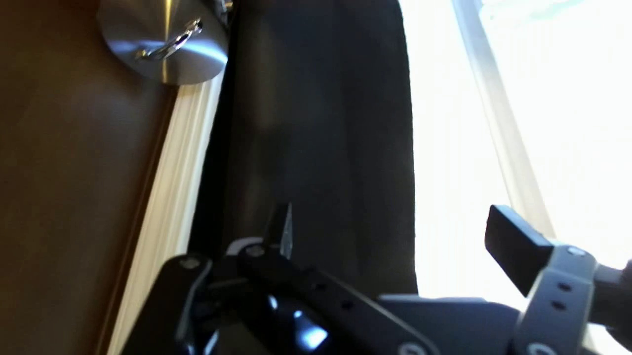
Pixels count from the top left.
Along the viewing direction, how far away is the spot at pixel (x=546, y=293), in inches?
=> Roughly 3.5 in
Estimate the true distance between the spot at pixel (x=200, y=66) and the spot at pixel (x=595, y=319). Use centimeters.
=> Roughly 58.9 cm
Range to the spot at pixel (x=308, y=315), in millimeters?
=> Roughly 85 mm
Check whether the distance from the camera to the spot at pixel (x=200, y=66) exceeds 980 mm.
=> No
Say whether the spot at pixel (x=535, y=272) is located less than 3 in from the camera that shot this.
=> No
